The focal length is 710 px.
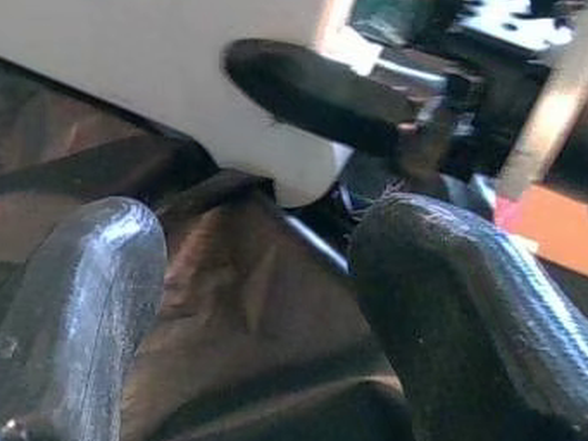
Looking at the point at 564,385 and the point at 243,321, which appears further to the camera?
the point at 243,321

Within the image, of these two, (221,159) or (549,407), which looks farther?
(221,159)

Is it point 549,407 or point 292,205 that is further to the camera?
point 292,205

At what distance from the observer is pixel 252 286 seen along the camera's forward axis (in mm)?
242

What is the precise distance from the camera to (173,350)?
0.715ft

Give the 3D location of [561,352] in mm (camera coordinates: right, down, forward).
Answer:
(23, 11, 66)

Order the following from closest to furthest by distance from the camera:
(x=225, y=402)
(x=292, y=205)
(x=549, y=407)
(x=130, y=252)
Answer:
(x=549, y=407), (x=130, y=252), (x=225, y=402), (x=292, y=205)

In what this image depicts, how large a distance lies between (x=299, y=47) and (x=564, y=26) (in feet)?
0.266

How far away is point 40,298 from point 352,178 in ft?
0.696

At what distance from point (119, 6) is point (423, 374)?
205 millimetres

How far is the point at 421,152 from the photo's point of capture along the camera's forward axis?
0.222 m

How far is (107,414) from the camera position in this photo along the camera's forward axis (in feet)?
0.234

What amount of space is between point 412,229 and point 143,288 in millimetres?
35

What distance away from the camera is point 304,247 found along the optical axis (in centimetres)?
25.6

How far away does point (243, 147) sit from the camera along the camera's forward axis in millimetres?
272

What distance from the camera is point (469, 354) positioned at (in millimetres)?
74

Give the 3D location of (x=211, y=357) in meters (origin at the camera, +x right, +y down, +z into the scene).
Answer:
(-0.026, 0.043, 0.220)

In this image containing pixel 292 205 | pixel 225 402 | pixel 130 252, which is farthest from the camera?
pixel 292 205

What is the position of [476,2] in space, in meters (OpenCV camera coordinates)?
(0.060, -0.073, 0.235)

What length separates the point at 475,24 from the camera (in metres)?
0.227

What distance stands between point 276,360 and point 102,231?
0.150m

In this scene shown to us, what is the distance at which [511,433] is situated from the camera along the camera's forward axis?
0.223ft

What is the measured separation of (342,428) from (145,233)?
0.140 m
